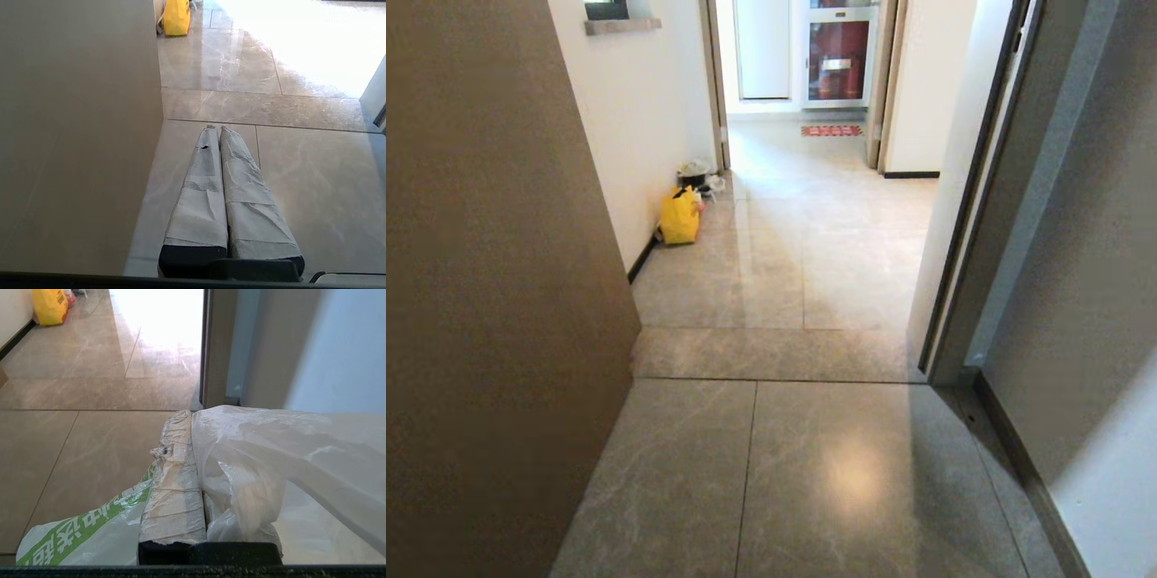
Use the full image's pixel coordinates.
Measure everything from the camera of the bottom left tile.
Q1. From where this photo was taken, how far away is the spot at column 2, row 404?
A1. 112.5cm.

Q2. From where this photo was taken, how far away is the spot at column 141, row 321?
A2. 176.5cm.

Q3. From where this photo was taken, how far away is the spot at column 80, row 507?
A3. 79.0cm.

